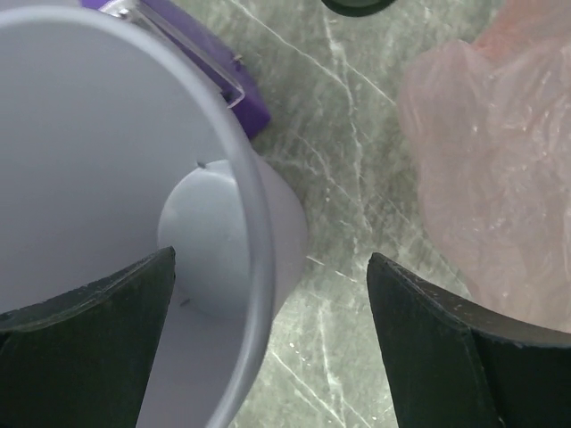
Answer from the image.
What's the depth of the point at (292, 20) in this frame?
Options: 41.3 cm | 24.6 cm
41.3 cm
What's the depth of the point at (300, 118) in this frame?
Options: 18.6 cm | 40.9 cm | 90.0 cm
40.9 cm
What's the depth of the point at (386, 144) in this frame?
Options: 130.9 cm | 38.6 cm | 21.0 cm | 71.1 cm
38.6 cm
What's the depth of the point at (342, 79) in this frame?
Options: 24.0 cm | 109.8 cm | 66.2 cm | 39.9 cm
39.9 cm
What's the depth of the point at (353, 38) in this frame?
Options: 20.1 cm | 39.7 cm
39.7 cm
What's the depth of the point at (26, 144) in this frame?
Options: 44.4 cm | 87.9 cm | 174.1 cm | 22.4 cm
22.4 cm
